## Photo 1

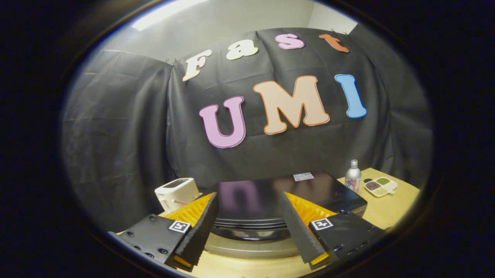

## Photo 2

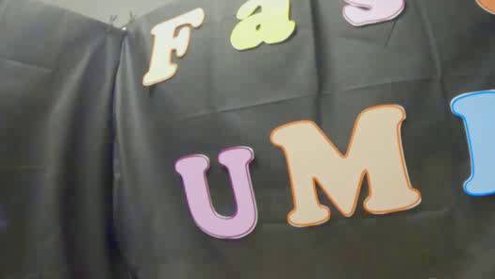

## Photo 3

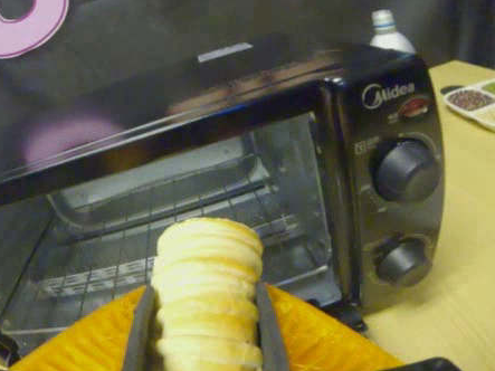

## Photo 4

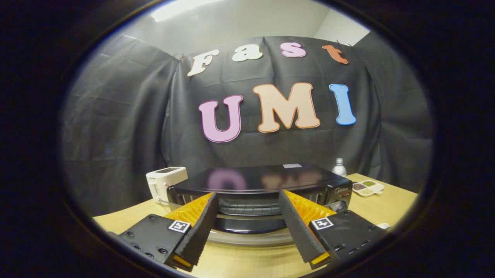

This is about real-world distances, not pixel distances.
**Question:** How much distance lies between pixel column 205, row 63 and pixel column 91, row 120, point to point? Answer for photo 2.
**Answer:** They're about 55.8 cm apart.

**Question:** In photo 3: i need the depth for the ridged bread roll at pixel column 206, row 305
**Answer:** 12.9 cm or so.

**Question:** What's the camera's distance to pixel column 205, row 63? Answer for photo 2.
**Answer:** 101.4 cm or so.

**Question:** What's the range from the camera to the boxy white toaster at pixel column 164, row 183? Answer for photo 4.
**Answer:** The camera is 37.8 cm from the boxy white toaster at pixel column 164, row 183.

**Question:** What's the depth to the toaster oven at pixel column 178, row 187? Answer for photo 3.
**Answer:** About 41.8 cm from the camera.

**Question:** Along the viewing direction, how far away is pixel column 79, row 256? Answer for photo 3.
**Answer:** I'd say 33.7 cm.

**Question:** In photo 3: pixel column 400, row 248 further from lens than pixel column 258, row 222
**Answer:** No.

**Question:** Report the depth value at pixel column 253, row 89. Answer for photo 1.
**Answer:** Pixel column 253, row 89 sits about 61.8 cm away.

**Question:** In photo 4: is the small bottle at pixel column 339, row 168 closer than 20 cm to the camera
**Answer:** No.

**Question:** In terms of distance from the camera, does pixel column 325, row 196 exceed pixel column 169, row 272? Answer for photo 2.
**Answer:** No.

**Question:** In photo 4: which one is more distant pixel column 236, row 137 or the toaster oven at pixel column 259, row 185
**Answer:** Pixel column 236, row 137 is further away.

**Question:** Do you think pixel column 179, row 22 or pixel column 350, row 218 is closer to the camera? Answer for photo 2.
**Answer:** Going with pixel column 350, row 218.

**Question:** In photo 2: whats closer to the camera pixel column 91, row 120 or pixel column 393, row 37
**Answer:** Pixel column 393, row 37 is nearer the lens.

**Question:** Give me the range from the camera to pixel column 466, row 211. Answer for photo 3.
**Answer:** The camera is 32.5 cm from pixel column 466, row 211.

